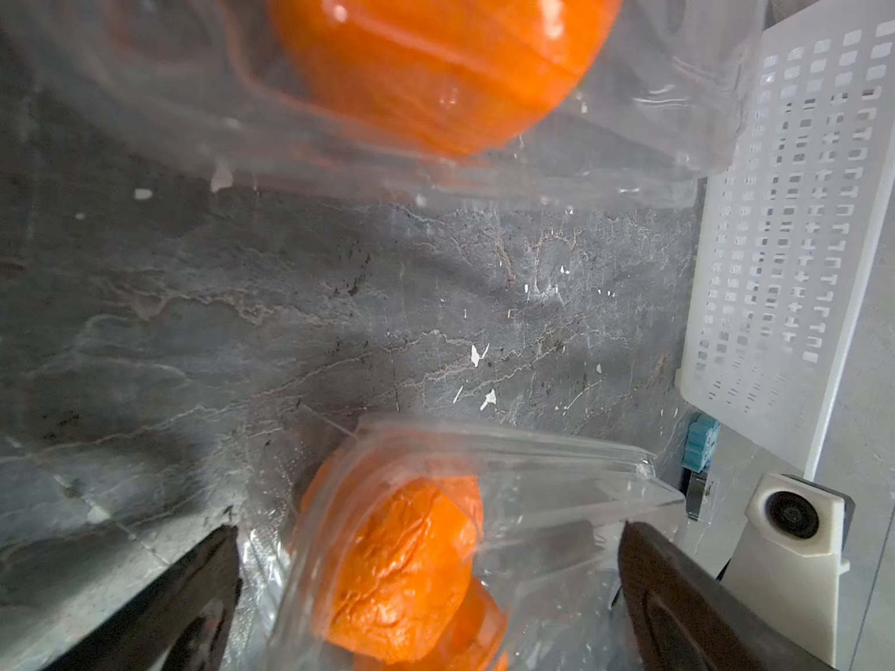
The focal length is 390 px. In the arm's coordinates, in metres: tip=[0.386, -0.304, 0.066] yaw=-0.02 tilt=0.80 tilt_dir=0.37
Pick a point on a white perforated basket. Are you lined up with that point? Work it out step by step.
White perforated basket: at (796, 206)
Spot straight below the gripper: (426, 548)
Offset right in the image ≈ 0.316 m
Offset up in the image ≈ 0.095 m
Image right, in the arm's axes = (cos(yaw), sin(yaw)) = (cos(-0.02), sin(-0.02)) = (1.000, -0.020)
Image up, in the arm's axes = (-sin(yaw), cos(yaw)) = (0.020, 1.000)
Move = offset right × image right + offset up × image up = 0.316 × (1.000, -0.020) + 0.095 × (0.020, 1.000) = (0.318, 0.089) m
Goal = tip + move = (0.386, -0.304) + (0.318, 0.089) = (0.704, -0.215) m
Length of the move = √(0.318² + 0.089²) = 0.330 m
Lined up (within 0.02 m)? 0.330 ≥ 0.02, so no
